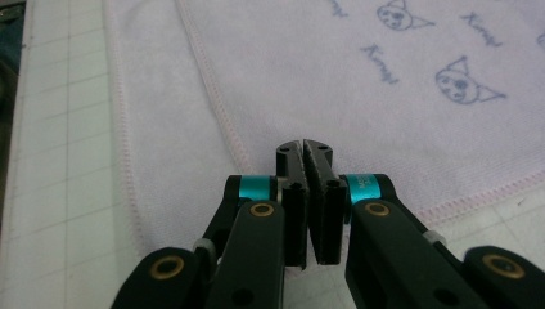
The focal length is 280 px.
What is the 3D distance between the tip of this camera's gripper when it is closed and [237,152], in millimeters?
28

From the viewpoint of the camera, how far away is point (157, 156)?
4.96 inches

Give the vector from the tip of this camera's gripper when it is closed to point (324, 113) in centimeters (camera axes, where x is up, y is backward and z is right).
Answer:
(2.5, -1.9, 1.6)

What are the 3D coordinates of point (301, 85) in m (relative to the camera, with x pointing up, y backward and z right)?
(0.034, -0.140, 0.015)

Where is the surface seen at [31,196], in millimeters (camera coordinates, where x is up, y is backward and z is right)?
(-18, -121, -105)

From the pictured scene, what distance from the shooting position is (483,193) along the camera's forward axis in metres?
0.111

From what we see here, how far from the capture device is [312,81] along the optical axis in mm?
140

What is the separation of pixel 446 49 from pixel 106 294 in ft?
0.627

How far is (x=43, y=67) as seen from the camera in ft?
0.513

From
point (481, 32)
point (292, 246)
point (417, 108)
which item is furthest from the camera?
point (481, 32)

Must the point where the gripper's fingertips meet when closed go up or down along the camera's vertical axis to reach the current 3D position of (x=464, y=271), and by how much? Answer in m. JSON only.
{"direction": "down", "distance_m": 0.017}

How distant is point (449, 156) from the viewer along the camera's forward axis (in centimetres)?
11.8

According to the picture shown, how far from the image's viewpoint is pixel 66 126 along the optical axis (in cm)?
13.7

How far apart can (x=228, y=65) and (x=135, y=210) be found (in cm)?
8.5

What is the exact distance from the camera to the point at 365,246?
2.48 inches

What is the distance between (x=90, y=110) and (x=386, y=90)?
14.8 centimetres

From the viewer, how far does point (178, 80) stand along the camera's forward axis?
0.479ft

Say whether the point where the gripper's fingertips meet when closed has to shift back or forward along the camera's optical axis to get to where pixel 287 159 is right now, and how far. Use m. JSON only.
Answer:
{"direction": "back", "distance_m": 0.022}

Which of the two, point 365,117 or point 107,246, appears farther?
point 365,117

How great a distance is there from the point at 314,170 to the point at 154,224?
2.73 inches

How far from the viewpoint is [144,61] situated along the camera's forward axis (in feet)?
0.505

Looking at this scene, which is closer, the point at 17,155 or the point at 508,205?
the point at 508,205

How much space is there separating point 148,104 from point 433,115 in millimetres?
137

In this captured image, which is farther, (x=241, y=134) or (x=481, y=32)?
(x=481, y=32)

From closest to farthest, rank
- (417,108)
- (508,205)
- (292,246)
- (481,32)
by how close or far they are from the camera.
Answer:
(292,246), (508,205), (417,108), (481,32)

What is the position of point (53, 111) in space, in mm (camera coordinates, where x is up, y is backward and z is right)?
(22, -142, -112)

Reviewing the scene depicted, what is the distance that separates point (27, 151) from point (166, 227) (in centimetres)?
8.2
